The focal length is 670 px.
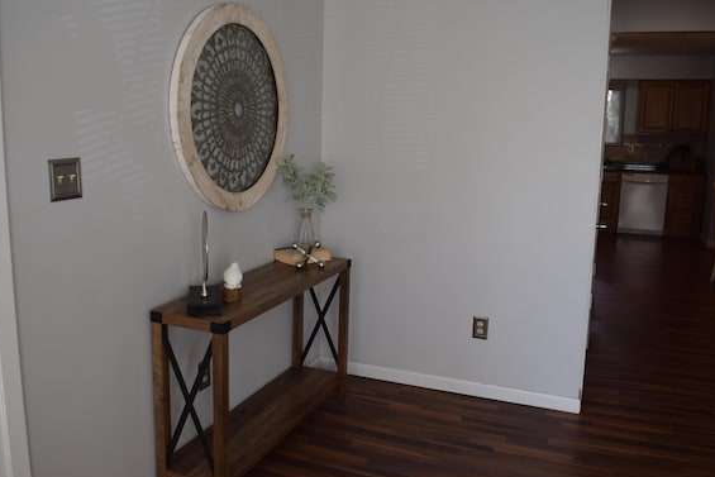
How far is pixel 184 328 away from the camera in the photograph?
249 cm

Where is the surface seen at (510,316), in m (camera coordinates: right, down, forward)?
(0.78, 0.40, 3.46)

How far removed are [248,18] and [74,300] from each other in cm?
138

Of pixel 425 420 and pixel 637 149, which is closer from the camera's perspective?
pixel 425 420

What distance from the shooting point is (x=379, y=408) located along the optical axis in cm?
339

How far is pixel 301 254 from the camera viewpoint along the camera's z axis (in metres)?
3.12

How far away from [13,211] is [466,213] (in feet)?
7.32

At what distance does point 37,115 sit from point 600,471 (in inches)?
98.5

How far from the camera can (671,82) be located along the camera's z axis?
353 inches

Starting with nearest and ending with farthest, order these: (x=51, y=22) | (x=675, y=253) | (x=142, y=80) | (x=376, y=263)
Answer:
1. (x=51, y=22)
2. (x=142, y=80)
3. (x=376, y=263)
4. (x=675, y=253)

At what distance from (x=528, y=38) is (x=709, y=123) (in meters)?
6.81

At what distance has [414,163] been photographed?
3487 mm

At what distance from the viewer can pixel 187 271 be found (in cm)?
255

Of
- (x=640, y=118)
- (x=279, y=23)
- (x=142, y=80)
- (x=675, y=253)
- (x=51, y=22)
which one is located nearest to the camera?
(x=51, y=22)

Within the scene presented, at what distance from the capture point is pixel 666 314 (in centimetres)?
518

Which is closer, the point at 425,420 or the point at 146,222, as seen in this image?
the point at 146,222

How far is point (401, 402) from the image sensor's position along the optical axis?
3.45 meters

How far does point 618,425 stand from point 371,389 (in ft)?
4.03

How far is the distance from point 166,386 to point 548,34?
2295mm

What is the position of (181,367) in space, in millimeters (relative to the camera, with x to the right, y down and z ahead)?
(-668, 490, 2554)

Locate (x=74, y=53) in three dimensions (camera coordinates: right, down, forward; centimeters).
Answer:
(-81, -53, 191)

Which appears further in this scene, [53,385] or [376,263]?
[376,263]

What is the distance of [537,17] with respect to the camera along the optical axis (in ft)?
10.4
